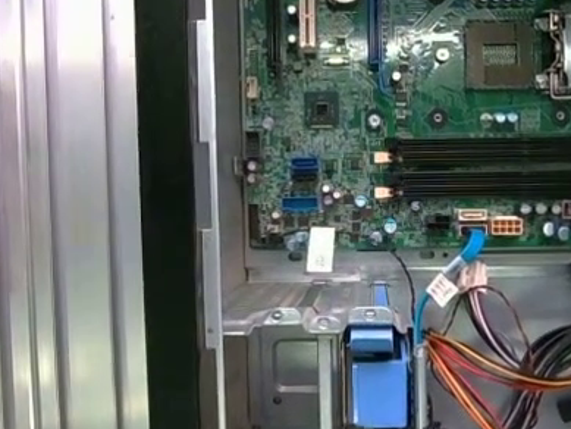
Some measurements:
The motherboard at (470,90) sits 347 millimetres from the camera.
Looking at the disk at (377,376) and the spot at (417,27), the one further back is the spot at (417,27).
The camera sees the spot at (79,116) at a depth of 401 millimetres.
